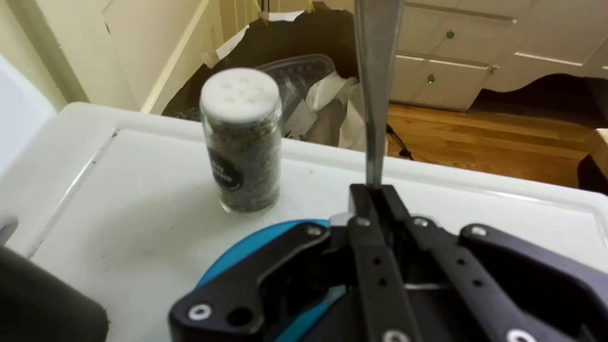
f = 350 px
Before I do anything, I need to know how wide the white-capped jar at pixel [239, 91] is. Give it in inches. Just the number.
1.6
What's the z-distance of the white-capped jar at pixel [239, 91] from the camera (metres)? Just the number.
0.176
